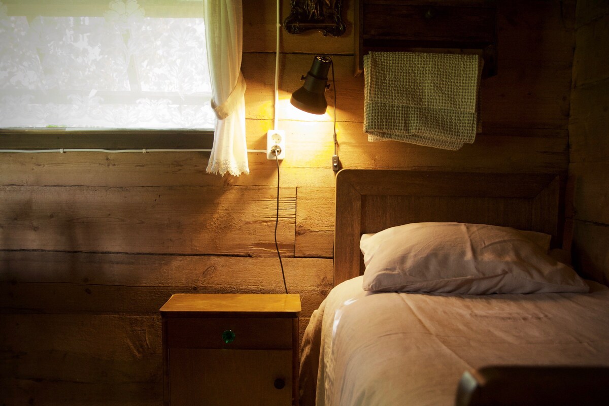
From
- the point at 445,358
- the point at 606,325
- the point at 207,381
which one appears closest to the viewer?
the point at 445,358

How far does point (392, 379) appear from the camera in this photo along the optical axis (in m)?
0.78

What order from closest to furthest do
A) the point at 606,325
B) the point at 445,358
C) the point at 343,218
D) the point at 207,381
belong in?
the point at 445,358, the point at 606,325, the point at 207,381, the point at 343,218

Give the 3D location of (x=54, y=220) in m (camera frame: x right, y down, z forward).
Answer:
(-1.02, 0.07, 1.71)

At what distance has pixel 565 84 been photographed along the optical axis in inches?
68.5

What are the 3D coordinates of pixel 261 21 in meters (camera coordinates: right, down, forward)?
(-0.17, -0.72, 1.67)

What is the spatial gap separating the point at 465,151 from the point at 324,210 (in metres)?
0.63

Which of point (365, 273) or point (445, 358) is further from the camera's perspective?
point (365, 273)

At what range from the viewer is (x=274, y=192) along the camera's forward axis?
67.4 inches

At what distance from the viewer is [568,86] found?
5.71 ft

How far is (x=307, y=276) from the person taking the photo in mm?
1733

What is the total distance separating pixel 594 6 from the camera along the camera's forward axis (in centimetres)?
162

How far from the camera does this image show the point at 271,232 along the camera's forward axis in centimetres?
172

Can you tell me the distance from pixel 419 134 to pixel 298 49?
1.92 ft

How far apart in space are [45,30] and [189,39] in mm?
543

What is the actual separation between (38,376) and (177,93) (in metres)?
1.30

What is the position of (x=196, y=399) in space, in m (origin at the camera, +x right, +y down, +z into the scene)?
(-0.36, 0.65, 1.39)

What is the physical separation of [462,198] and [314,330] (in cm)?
78

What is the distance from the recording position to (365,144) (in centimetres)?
172

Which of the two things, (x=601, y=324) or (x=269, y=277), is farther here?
(x=269, y=277)

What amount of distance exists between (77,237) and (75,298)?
25 centimetres

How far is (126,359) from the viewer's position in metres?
1.74

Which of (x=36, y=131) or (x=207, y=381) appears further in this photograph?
(x=36, y=131)
